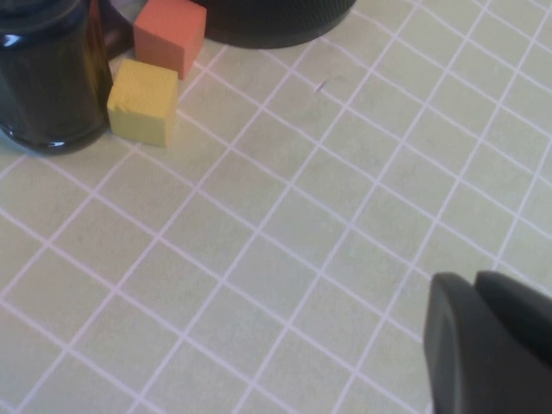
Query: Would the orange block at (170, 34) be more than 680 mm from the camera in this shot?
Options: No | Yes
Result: No
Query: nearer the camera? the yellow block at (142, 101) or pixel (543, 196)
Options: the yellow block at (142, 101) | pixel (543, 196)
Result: the yellow block at (142, 101)
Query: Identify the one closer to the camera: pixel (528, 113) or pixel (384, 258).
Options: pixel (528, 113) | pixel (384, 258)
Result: pixel (384, 258)
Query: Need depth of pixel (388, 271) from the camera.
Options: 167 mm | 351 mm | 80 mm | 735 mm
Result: 351 mm
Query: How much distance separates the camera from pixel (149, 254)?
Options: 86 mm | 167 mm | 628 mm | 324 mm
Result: 324 mm
